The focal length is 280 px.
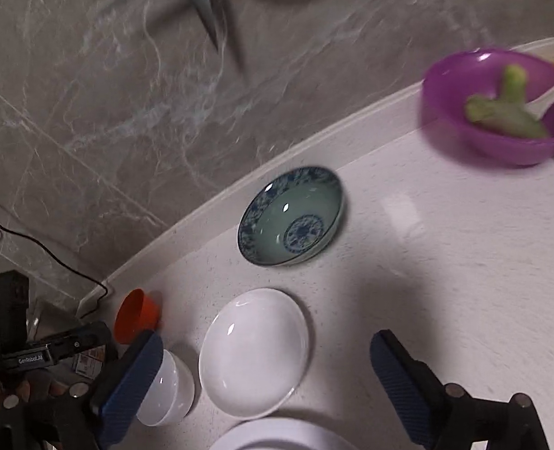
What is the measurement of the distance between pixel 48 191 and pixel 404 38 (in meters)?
0.644

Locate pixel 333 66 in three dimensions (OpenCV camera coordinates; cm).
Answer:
(7.5, -21.2, 31.7)

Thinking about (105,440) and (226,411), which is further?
(226,411)

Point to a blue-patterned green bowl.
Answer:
(292, 217)

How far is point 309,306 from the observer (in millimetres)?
295

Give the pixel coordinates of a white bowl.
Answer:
(168, 388)

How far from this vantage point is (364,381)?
0.212 m

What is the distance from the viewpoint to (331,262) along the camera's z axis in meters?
0.313

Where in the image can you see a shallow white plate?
(256, 352)

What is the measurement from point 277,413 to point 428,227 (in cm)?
25.2

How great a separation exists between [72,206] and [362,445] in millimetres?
589

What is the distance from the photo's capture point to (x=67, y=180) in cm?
39.1

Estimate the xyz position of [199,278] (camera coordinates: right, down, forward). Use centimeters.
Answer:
(-13.0, 8.9, 44.5)

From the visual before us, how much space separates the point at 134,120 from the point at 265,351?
35.8 centimetres

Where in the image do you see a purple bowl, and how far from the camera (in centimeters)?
(451, 92), 30.1 centimeters

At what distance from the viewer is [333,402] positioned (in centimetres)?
21.4

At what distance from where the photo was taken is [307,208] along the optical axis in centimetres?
37.5

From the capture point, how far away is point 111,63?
0.273 m

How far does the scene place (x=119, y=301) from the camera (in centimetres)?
57.6

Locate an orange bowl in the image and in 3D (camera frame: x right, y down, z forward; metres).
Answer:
(136, 316), at (-0.273, 0.173, 0.465)

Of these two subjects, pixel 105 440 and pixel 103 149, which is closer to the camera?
pixel 105 440
